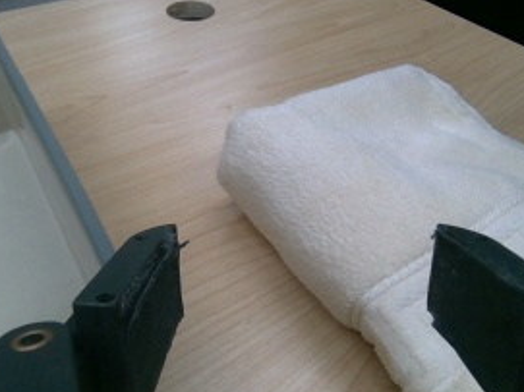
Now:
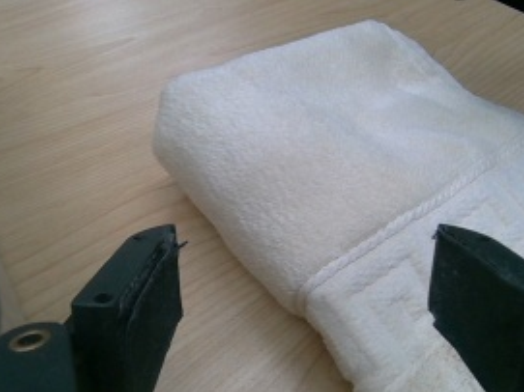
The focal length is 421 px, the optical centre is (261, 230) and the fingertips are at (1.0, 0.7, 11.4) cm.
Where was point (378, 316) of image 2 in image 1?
[426, 327]
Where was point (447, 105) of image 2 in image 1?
[480, 143]
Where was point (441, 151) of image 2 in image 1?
[477, 185]
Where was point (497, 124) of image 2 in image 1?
out of view
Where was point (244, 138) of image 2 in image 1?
[306, 169]
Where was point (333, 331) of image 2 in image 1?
[387, 338]
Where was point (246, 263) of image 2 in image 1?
[303, 278]
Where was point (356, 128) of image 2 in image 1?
[401, 163]
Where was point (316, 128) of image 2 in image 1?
[368, 162]
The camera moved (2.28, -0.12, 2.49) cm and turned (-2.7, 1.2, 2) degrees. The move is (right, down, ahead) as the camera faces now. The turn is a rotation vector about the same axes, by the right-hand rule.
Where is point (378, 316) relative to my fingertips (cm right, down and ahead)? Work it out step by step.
In image 1: (426, 327)
Lens distortion: small
Corrected for the turn = (426, 327) rotated by (2.7, -1.2, -2) degrees = (417, 300)
Shift in x = 417 - 378 = 39 px
Pixels from centre = 417 - 261 = 156 px
Depth = (focal length * move right - pixels from centre * move ahead) / shift = (421 * 2.28 - 156 * 2.49) / 39 = (959.88 - 388.44) / 39 = 571.44 / 39 = 14.7 cm
Right of the camera = (x - centre x) * depth / focal length = (378 - 261) * 14.7 / 421 = 4.1 cm
Down from the camera = (y - centre y) * depth / focal length = (316 - 230) * 14.7 / 421 = 3.0 cm
Offset = (right, down, depth) - fingertips = (4.1, 3.0, 14.7) - (1.0, 0.7, 11.4) = (3.1, 2.3, 3.3) cm
If I closed now, would that point be between the fingertips? no
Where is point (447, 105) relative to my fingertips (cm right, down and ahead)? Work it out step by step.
In image 1: (480, 143)
Lens distortion: small
Corrected for the turn = (480, 143) rotated by (2.7, -1.2, -2) degrees = (468, 116)
Shift in x = 468 - 447 = 21 px
Pixels from centre = 468 - 261 = 207 px
Depth = (focal length * move right - pixels from centre * move ahead) / shift = (421 * 2.28 - 207 * 2.49) / 21 = (959.88 - 515.43) / 21 = 444.45 / 21 = 21.2 cm
Right of the camera = (x - centre x) * depth / focal length = (447 - 261) * 21.2 / 421 = 9.4 cm
Down from the camera = (y - centre y) * depth / focal length = (105 - 230) * 21.2 / 421 = -6.3 cm
Offset = (right, down, depth) - fingertips = (9.4, -6.3, 21.2) - (1.0, 0.7, 11.4) = (8.4, -7.0, 9.8) cm
If I closed now, would that point be between the fingertips? no
